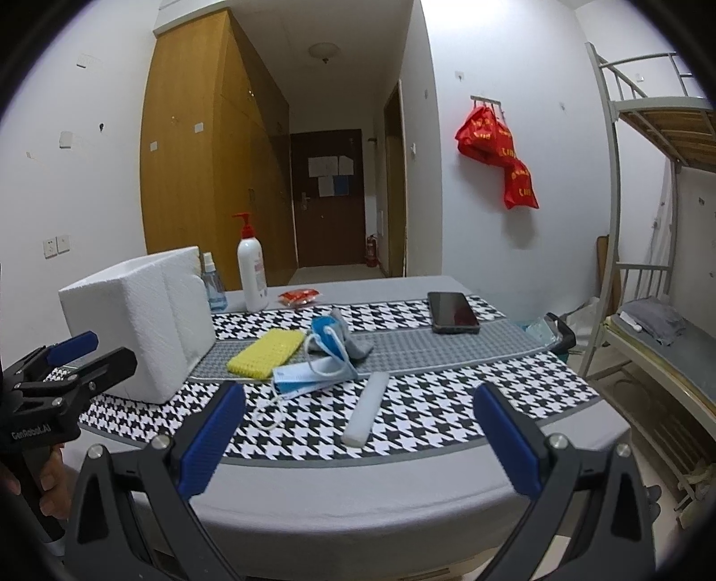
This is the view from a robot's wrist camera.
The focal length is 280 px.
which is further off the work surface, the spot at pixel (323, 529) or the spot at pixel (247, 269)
The spot at pixel (247, 269).
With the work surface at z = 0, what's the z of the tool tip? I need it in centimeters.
About 11.7 cm.
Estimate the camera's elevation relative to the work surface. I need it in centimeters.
About 19.7 cm.
